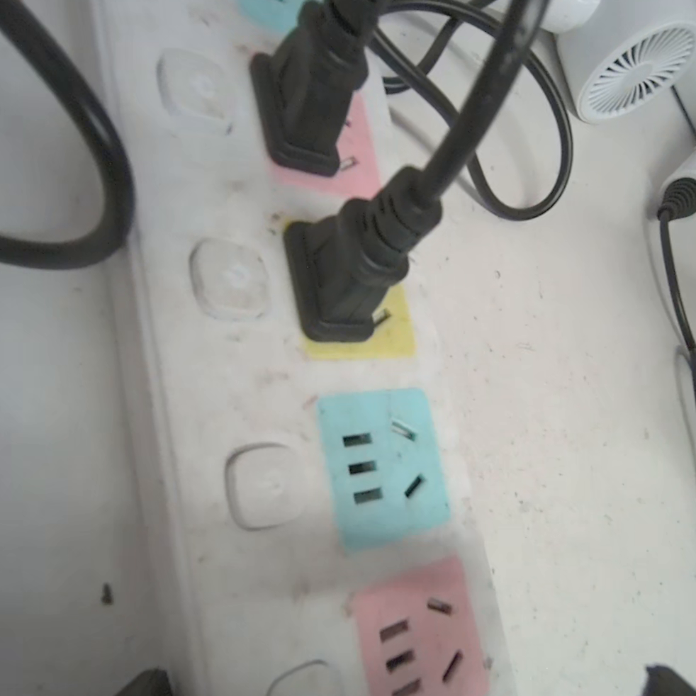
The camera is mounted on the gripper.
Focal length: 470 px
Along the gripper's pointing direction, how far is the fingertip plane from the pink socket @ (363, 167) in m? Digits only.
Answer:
0.095
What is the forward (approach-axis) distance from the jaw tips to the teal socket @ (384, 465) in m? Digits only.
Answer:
0.043
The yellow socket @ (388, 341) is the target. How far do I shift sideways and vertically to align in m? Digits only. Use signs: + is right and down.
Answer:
[0.003, -0.044]
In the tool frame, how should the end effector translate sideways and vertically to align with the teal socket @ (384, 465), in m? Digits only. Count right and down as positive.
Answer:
[0.002, -0.020]
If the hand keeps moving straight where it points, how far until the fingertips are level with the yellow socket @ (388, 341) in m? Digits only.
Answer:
0.066
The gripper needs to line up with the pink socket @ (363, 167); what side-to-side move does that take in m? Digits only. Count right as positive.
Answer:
-0.004
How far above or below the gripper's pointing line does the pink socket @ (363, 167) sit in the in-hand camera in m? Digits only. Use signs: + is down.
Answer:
-0.085
